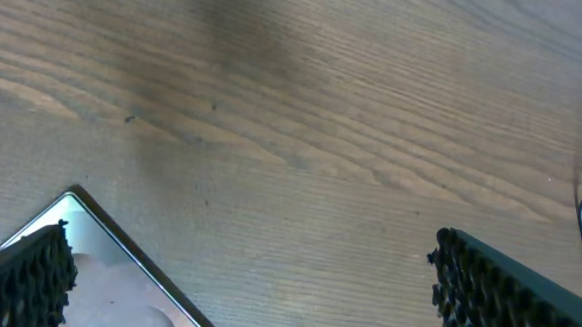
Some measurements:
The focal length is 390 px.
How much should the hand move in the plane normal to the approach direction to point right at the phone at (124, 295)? 3.7 in left, then 6.0 in down.
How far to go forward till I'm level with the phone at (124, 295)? 4.2 in.
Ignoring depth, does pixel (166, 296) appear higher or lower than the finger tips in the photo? Lower.
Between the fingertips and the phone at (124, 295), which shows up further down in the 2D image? The phone at (124, 295).
